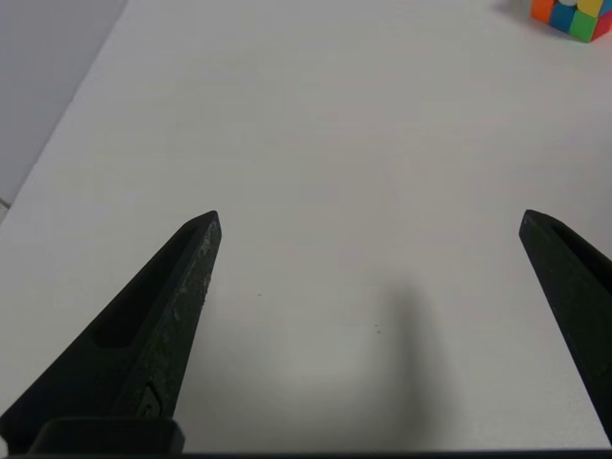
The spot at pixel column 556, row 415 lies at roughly 15.6 centimeters from the camera.
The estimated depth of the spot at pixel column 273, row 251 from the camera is 23.0 centimeters.
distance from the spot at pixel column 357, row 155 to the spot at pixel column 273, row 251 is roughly 8.1 centimeters
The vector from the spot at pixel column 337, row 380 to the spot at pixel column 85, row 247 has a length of 17.8 centimeters.
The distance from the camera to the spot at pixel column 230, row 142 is 28.8 centimeters.
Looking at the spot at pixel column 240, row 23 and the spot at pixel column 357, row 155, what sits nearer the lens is the spot at pixel column 357, row 155.
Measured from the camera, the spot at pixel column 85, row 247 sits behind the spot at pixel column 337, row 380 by 7.8 centimeters.
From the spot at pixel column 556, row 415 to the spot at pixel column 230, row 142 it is 24.1 centimeters.
